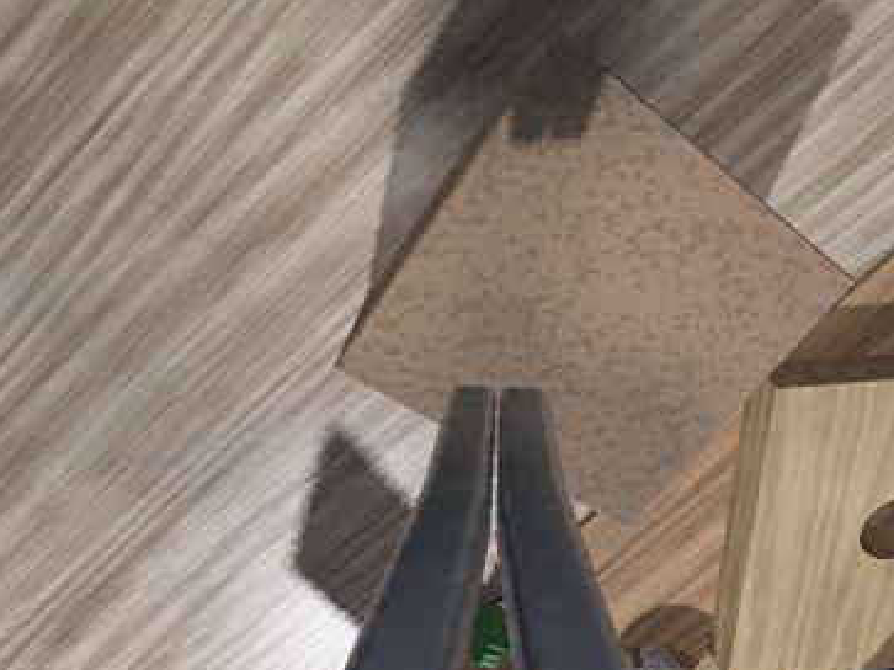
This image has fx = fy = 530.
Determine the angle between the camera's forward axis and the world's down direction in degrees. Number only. 23
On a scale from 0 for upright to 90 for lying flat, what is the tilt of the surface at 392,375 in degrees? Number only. 90
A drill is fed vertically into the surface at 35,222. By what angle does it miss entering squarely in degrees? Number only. 0
